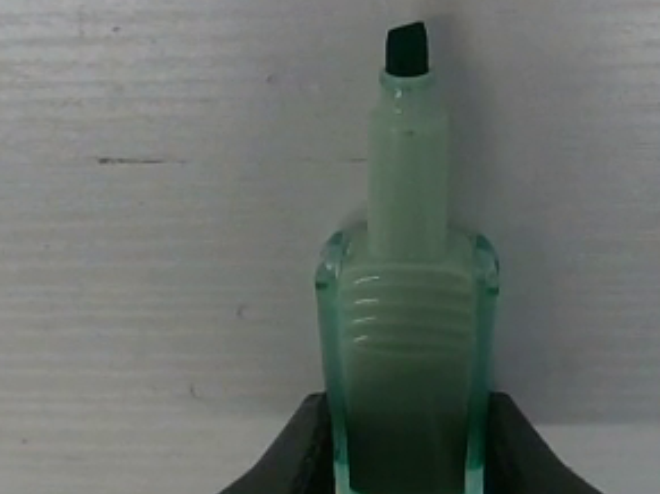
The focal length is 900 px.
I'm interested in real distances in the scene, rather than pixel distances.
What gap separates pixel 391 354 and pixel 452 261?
16mm

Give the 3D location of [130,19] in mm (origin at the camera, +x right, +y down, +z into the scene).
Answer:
(-26, -30, 122)

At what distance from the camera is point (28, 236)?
143mm

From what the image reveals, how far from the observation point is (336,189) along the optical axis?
13.1 centimetres

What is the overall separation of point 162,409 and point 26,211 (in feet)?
0.137

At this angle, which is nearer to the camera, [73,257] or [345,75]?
[345,75]

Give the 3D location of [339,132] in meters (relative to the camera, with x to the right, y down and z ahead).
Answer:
(0.002, -0.016, 0.126)

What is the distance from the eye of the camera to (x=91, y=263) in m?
0.144

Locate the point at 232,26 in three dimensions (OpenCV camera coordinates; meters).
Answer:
(-0.013, -0.029, 0.121)

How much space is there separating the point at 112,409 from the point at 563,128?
0.303 ft

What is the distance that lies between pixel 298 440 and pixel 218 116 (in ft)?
0.152

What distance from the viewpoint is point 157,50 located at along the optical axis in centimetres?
12.4

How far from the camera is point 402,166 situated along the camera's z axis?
11.7cm

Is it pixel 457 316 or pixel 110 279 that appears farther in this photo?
pixel 110 279

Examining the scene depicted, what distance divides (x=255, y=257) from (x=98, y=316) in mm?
30

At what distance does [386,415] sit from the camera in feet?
0.436

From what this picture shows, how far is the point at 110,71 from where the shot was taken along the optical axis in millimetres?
127

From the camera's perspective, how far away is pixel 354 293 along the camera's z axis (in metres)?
0.125

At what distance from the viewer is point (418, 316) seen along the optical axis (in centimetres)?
12.5

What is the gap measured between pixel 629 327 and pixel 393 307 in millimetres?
41
